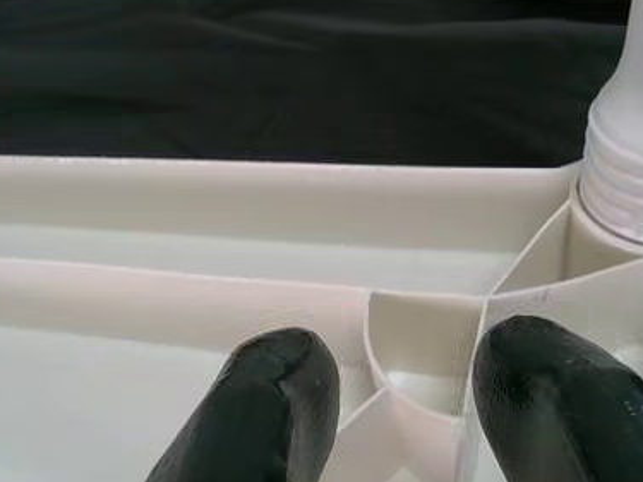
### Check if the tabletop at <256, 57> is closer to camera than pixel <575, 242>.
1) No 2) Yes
1

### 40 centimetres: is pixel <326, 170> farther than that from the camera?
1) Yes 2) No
2

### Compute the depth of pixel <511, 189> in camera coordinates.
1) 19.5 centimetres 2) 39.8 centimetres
1

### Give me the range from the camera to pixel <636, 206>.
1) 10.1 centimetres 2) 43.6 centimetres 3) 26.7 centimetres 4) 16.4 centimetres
4

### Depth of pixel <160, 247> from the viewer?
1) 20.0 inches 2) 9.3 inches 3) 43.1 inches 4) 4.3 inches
2

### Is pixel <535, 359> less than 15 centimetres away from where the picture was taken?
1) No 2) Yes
2

